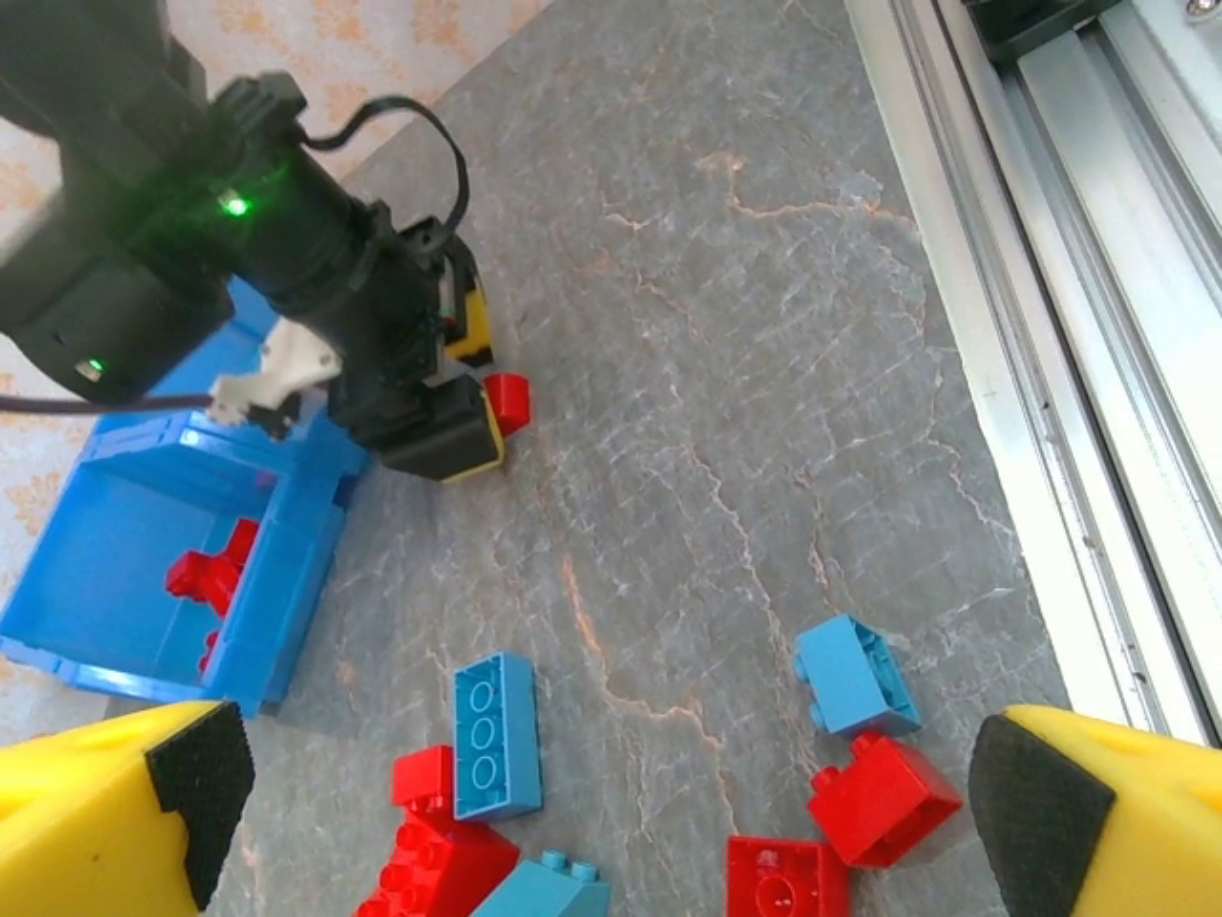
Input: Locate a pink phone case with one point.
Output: I can't see the pink phone case here.
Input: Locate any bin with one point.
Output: (287, 574)
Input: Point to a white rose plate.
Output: I can't spot any white rose plate.
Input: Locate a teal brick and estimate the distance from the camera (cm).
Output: (856, 673), 22.3 cm
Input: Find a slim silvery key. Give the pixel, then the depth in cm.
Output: I can't spot any slim silvery key.
